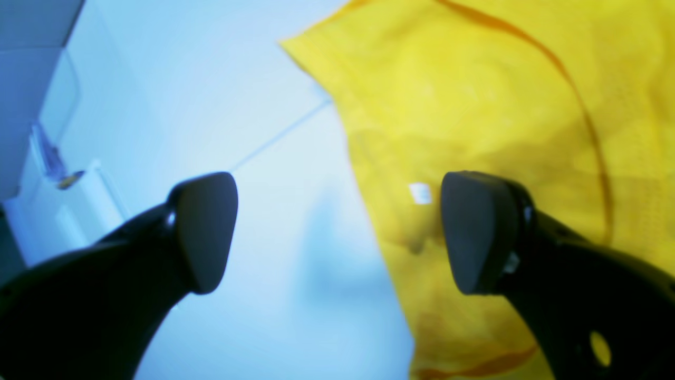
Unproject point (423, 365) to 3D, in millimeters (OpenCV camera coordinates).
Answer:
(50, 109, 180)

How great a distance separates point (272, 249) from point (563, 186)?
20.4 centimetres

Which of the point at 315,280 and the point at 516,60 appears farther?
the point at 315,280

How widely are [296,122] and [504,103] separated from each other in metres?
0.121

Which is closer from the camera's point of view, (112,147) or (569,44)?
(569,44)

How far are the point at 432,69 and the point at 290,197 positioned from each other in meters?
0.128

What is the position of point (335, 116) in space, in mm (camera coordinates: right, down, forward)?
(-5, -46, 174)

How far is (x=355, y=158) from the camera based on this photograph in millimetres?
175

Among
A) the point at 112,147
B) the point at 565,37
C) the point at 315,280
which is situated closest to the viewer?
the point at 565,37

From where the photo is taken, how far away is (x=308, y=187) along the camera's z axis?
203 millimetres

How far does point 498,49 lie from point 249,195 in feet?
0.638

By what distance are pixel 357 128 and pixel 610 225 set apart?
0.129 m

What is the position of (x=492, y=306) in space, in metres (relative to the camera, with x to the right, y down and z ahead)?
(0.082, 0.063, 0.158)

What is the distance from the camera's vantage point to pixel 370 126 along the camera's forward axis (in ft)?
0.538

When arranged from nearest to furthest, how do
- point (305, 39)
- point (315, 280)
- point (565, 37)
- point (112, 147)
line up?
point (565, 37), point (305, 39), point (315, 280), point (112, 147)

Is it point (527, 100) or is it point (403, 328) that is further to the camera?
point (403, 328)

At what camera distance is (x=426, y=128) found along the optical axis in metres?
0.149

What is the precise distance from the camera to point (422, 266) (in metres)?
0.173

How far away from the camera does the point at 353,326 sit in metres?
0.223

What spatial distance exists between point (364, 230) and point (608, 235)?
0.122 m

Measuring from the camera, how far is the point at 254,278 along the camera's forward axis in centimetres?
27.1

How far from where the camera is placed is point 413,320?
181 mm

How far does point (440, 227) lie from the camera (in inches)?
6.31
